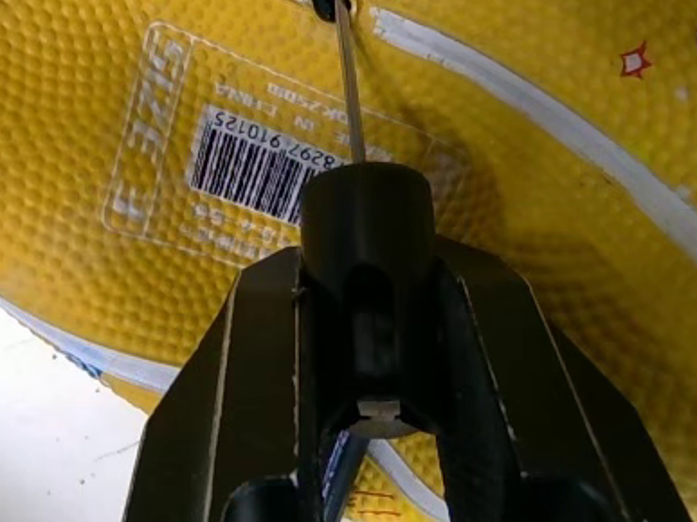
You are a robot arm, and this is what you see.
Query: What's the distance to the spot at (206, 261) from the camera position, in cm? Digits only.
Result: 10.6
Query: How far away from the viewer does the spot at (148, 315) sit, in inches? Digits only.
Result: 4.0
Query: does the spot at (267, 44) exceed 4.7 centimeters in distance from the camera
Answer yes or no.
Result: Yes
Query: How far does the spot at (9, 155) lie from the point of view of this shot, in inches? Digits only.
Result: 3.7
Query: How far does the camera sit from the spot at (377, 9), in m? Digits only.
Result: 0.100
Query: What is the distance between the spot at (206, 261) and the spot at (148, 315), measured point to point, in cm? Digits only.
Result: 1.2
